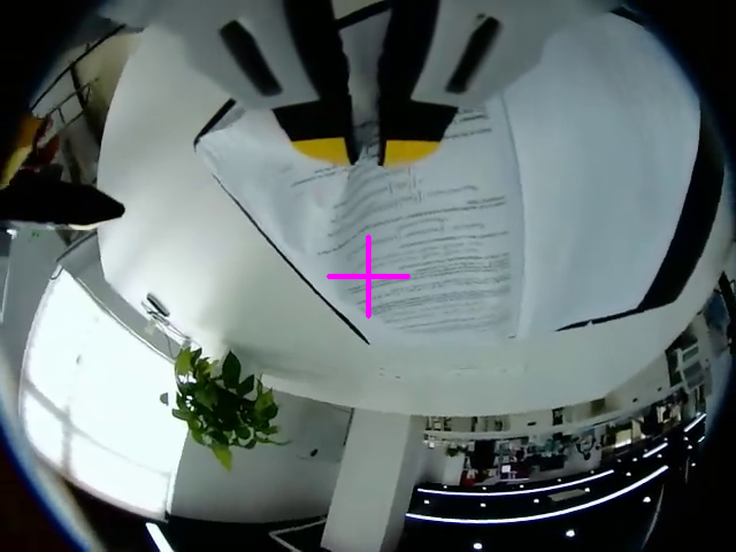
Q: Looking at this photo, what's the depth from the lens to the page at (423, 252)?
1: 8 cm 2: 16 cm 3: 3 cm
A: 2
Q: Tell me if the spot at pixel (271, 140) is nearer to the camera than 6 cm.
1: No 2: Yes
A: 1
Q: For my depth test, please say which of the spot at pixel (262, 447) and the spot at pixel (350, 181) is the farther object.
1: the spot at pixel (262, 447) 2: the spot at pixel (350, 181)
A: 1
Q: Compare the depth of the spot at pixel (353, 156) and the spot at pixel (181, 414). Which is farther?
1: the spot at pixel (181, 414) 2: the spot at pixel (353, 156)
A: 1
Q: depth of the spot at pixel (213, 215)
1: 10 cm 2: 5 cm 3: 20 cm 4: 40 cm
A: 3
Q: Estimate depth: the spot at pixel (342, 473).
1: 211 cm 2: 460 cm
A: 1
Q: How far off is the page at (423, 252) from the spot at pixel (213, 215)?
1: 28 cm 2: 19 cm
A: 2
